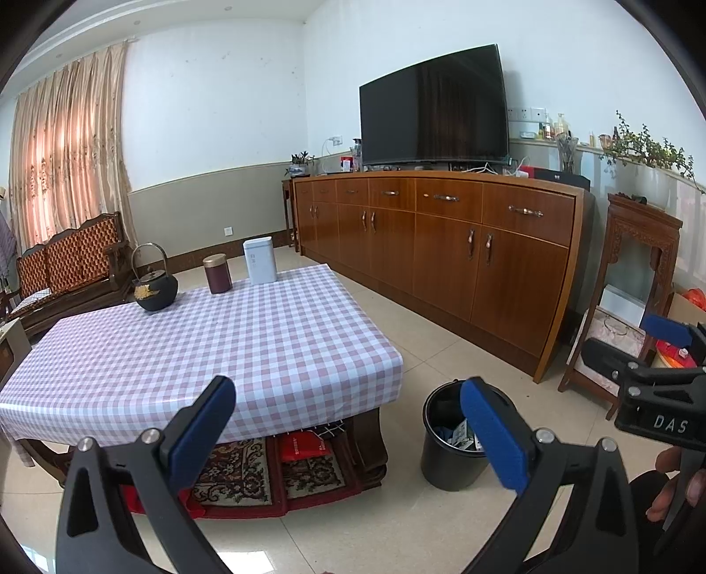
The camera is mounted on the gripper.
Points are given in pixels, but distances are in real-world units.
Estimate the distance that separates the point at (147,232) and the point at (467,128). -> Roughly 2.86 metres in a straight line.
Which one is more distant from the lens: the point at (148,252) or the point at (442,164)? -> The point at (148,252) is deeper.
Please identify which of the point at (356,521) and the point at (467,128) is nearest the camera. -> Looks like the point at (356,521).
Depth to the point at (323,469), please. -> That's 0.57 metres.
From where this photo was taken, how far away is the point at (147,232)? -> The depth is 2.16 metres.
